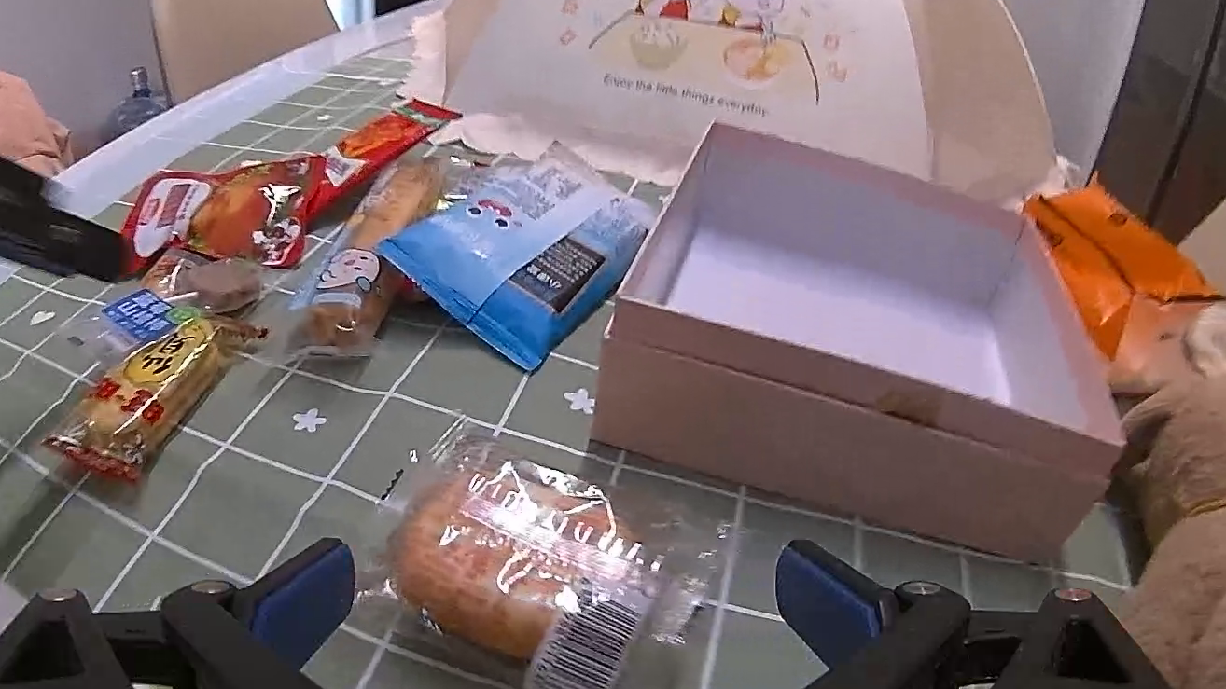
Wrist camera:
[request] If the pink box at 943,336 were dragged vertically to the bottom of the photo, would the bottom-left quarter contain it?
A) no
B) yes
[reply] A
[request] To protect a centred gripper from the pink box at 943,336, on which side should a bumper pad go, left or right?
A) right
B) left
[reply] A
